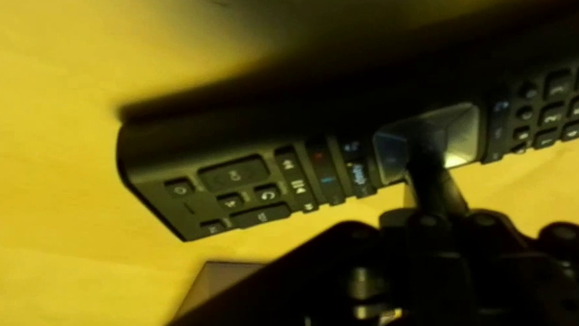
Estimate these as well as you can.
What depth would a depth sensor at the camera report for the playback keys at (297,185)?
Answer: 15.5cm or so.
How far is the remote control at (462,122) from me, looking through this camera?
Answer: I'd estimate 14.3cm.
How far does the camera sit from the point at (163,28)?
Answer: The camera is 13.6cm from the point at (163,28).
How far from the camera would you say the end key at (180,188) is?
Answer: Roughly 14.9cm.
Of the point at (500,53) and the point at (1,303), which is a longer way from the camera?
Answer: The farther one is the point at (1,303).
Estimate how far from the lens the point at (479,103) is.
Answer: Estimated at 13.8cm.
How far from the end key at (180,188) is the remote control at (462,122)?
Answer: That's roughly 8.7cm.
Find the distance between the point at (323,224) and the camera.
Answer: 23.2cm.
